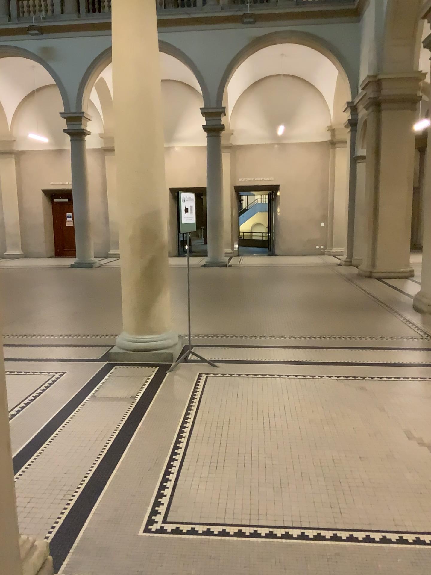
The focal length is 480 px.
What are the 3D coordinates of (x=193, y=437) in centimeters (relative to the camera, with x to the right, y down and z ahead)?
(-15, 111, 339)

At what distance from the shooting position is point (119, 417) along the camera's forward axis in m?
3.73

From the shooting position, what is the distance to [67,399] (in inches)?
160

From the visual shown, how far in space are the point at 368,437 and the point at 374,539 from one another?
1079mm

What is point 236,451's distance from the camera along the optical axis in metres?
3.19

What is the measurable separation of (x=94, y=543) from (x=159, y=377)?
2.37m

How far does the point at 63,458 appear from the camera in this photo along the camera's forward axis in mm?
3113

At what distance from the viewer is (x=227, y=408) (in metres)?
3.89

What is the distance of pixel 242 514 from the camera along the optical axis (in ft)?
8.25

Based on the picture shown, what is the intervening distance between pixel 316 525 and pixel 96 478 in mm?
1314

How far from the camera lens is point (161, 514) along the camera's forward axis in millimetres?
2523

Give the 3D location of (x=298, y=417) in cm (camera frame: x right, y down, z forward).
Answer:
(65, 106, 369)

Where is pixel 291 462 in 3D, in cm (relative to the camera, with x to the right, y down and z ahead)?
(49, 115, 303)

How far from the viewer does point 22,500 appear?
264 centimetres

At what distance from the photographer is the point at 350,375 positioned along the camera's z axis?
181 inches
